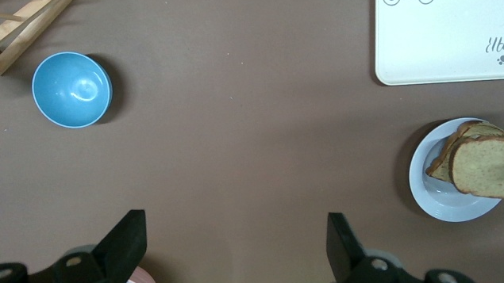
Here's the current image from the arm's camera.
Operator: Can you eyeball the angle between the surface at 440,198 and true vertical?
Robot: 76 deg
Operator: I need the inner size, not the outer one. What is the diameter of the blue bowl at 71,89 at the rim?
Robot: 12.4 centimeters
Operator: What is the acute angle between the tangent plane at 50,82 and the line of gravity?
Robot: 47 deg
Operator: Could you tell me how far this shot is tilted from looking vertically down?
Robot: 14 deg
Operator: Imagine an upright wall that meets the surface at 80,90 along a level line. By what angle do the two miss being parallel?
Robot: 82 deg
